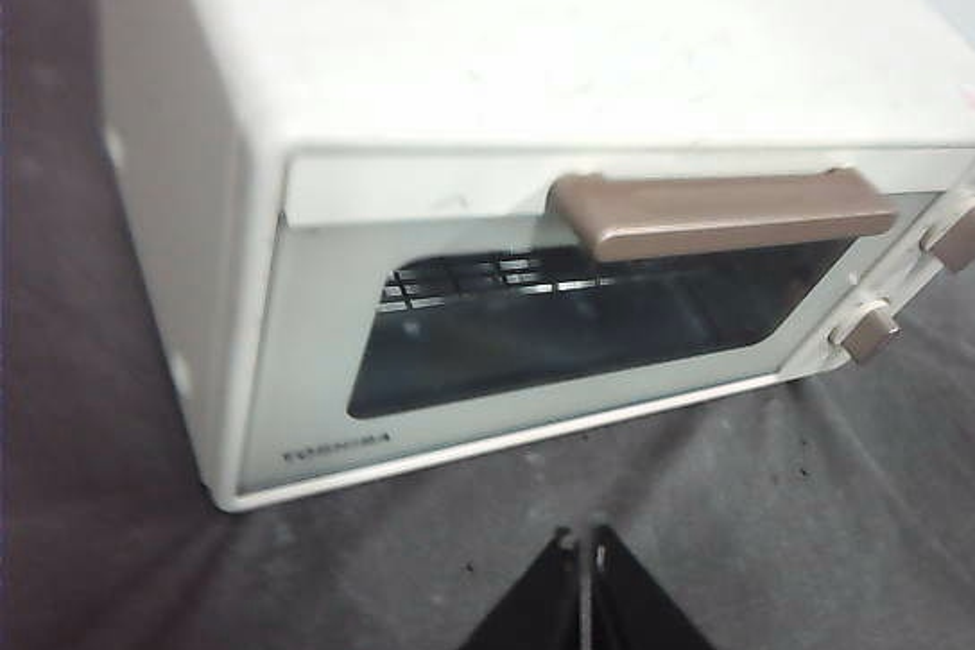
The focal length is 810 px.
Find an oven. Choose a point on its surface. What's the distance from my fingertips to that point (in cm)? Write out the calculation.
Where the fingertips would meet: pixel (586, 521), depth ≈ 13.3 cm
Oven: pixel (592, 197), depth ≈ 22.9 cm
Forward = object depth - fingertip depth = 22.9 - 13.3 = 9.6 cm
Right of the fingertips ≈ 0.2 cm
Down from the fingertips ≈ -7.2 cm
Straight-line distance = sqrt(forward^2 + right^2 + down^2) = sqrt(9.6^2 + 0.2^2 + (-7.2)^2) = 12.0 cm
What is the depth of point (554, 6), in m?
0.26
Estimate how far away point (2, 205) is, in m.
0.38
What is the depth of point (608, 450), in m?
0.43
